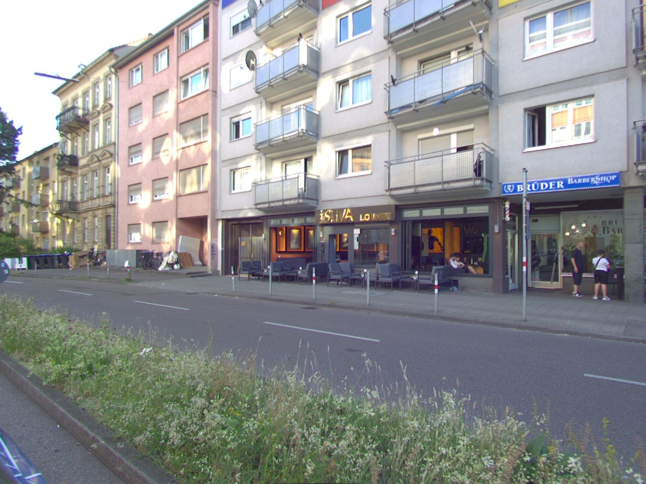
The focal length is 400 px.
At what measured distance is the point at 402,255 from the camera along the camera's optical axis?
15.6 m

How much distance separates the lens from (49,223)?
41.5 metres

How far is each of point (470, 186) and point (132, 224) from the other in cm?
2541

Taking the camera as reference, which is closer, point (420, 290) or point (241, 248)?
point (420, 290)

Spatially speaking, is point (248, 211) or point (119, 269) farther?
point (119, 269)

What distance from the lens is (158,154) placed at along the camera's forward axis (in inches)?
1095

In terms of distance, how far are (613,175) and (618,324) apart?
4.72 metres

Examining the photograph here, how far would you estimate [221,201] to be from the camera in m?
22.5

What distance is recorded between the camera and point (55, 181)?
133ft

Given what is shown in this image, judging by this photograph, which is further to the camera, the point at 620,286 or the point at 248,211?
the point at 248,211

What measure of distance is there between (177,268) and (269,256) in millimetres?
7241

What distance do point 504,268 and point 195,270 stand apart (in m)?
17.1

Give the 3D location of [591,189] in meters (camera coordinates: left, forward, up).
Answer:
(-7.69, 11.58, 1.45)

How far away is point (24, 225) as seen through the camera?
47.3 meters

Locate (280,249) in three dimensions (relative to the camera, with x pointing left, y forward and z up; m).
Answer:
(2.24, 20.93, -0.36)

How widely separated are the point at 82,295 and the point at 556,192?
16514 mm

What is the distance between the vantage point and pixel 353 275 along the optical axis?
16.3 metres

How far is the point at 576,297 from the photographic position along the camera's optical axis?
12.1m

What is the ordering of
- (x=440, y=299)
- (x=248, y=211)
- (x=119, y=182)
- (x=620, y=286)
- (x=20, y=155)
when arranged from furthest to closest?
(x=20, y=155), (x=119, y=182), (x=248, y=211), (x=620, y=286), (x=440, y=299)

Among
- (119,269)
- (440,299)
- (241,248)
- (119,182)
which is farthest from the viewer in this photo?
(119,182)

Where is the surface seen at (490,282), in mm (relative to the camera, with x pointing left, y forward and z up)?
(-5567, 13409, -1295)

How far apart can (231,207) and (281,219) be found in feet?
12.5

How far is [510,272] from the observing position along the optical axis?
14.0m
